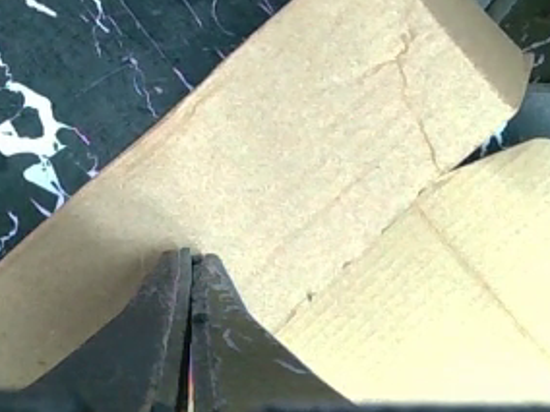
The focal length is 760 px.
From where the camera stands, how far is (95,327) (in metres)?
0.146

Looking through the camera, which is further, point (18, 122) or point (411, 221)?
point (411, 221)

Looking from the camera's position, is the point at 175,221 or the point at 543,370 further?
the point at 543,370

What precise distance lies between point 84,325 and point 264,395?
7.4 centimetres

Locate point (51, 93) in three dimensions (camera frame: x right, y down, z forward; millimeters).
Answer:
(-70, -35, 230)

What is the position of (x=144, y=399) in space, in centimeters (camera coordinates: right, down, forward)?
(-1.3, 2.0, 7.7)

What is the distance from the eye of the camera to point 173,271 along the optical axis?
13.0 centimetres

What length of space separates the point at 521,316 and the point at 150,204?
0.497 feet

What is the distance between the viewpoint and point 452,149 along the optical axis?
165 millimetres

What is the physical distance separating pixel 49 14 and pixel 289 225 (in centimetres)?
12.3

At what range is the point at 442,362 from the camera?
0.807 feet

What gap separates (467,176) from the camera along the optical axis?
9.88 inches

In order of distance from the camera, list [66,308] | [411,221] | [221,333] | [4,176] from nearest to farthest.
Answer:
[221,333] → [66,308] → [4,176] → [411,221]

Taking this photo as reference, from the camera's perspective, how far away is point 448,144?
0.540 ft

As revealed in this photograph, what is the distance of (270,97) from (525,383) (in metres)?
0.149

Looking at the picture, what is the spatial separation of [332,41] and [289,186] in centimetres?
3.2

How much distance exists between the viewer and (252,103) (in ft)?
0.507

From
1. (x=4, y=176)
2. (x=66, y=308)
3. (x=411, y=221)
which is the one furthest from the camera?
(x=411, y=221)

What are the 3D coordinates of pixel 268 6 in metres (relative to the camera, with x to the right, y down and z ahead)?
(-0.002, -0.066, 0.247)

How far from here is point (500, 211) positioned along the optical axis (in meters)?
0.253

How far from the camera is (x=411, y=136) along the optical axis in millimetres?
163

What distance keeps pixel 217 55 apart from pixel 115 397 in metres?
0.178

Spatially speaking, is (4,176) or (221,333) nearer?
(221,333)
